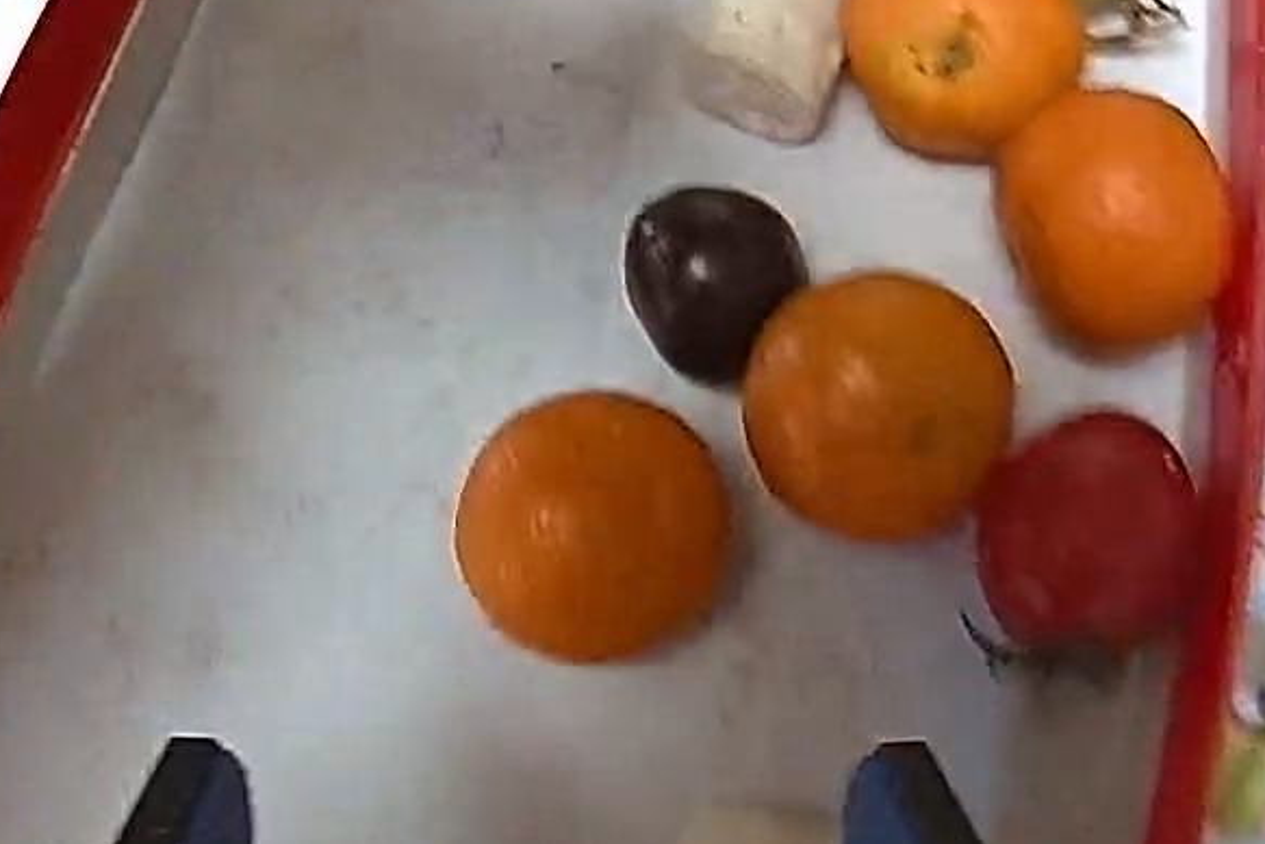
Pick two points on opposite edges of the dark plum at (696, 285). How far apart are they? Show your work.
Real span ≈ 2.5 cm
Edges: (654, 348), (756, 197)
Span in pixels = sqrt((756 - 654)^2 + (348 - 197)^2) = 182 px
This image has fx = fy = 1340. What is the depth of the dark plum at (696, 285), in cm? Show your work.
Distance from the camera = focal length * real span / span in pixels = 1340 * 2.5 / 182 = 18.4 cm
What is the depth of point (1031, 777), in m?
0.16
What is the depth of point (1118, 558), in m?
0.15
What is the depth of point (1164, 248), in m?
0.16
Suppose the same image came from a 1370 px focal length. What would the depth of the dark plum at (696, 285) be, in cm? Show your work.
Distance from the camera = focal length * real span / span in pixels = 1370 * 2.5 / 182 = 18.8 cm
